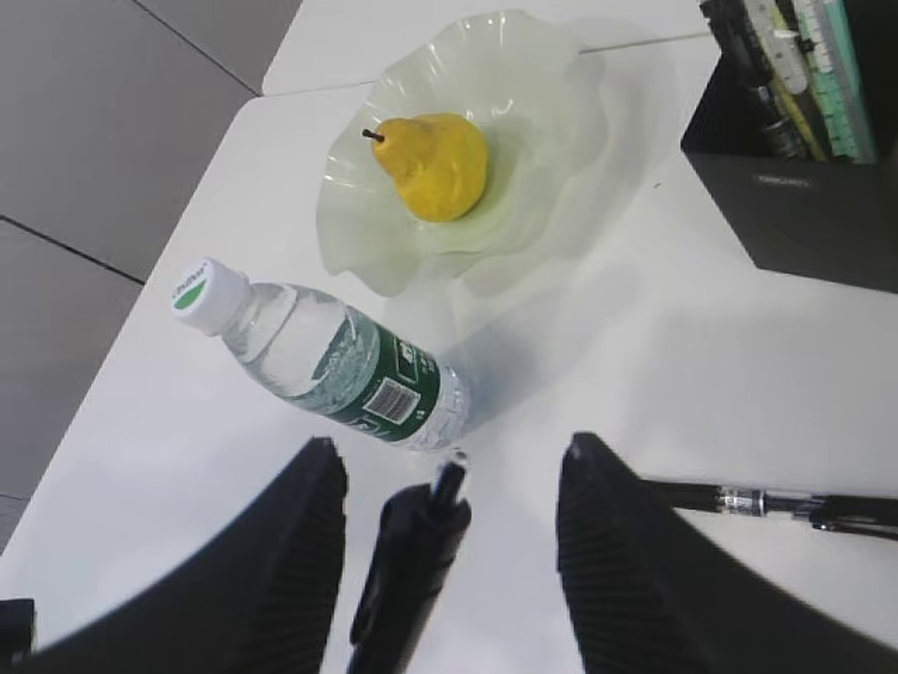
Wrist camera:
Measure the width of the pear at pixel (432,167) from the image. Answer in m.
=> 0.069 metres.
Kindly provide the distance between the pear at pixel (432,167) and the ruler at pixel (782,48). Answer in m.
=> 0.226 metres.
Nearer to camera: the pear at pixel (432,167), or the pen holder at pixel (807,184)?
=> The pen holder.
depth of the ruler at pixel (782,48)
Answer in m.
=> 0.274 metres.
